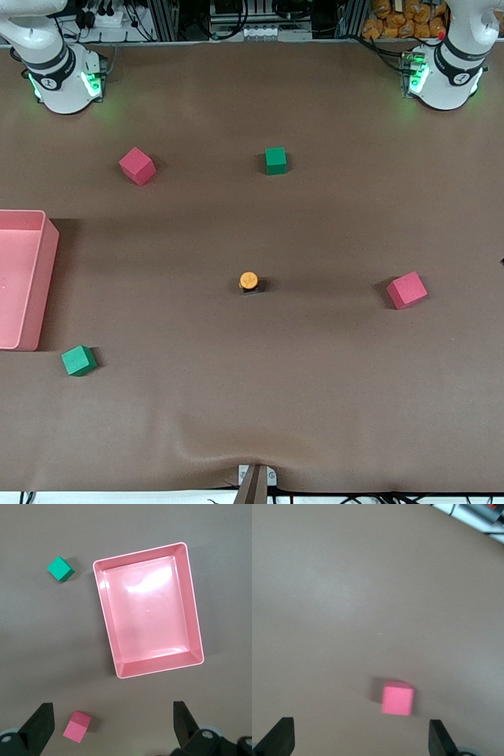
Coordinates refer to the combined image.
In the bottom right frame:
To center the gripper on the red cube at (397,699), go left or right? Use a full sentence.
To line up with the red cube at (397,699), the gripper must shift right.
How much more forward travel do the fingers need to be level with the red cube at (397,699)? Use a full sentence.
Projected onto the approach axis, the distance from the fingertips to the red cube at (397,699) comes to 12.7 inches.
